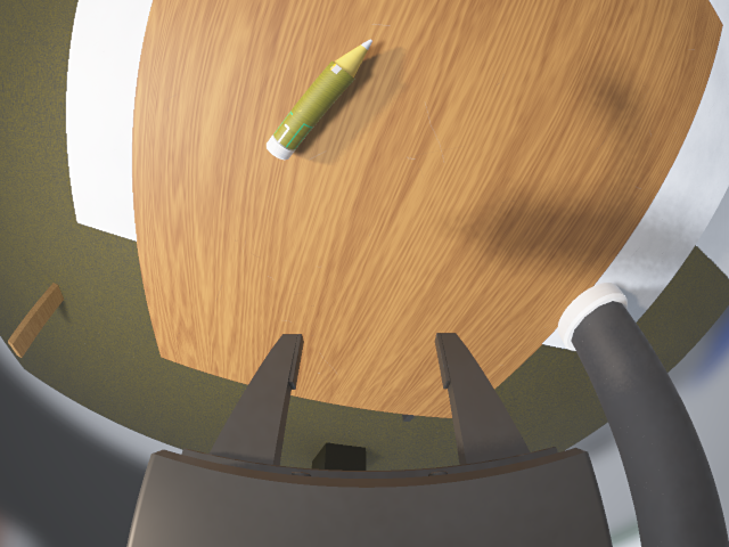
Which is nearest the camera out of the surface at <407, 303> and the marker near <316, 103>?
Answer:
The marker near <316, 103> is the nearer one.
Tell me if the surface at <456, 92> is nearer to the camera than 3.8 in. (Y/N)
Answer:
N.
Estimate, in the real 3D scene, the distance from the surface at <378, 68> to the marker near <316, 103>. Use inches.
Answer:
Close to 1.7 in.
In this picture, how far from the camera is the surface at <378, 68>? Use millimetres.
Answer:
Looks like 145 mm.
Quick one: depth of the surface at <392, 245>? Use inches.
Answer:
Estimated at 8.7 in.
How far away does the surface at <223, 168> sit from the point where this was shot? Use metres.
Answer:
That's 0.180 m.
